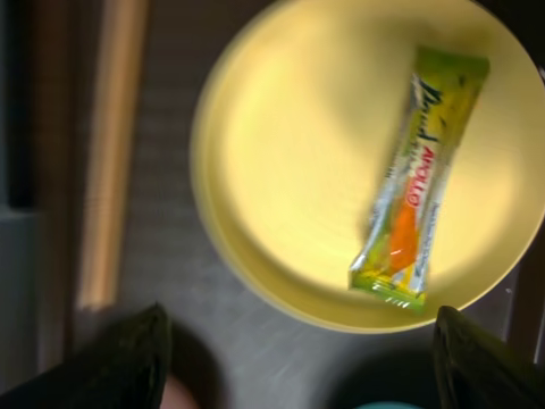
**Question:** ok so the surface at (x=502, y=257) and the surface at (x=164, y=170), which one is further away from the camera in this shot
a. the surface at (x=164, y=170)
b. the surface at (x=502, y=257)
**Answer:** a

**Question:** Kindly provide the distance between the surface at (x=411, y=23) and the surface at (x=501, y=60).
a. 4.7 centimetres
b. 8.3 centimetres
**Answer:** a

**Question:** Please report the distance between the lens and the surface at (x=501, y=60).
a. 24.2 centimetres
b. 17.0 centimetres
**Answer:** b

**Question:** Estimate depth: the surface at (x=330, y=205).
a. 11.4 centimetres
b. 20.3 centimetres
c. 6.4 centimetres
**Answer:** b

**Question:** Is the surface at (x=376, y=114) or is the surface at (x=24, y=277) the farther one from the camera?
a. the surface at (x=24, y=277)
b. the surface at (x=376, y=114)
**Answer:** a

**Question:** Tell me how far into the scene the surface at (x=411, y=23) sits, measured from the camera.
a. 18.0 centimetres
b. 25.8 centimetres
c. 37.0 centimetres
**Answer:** a

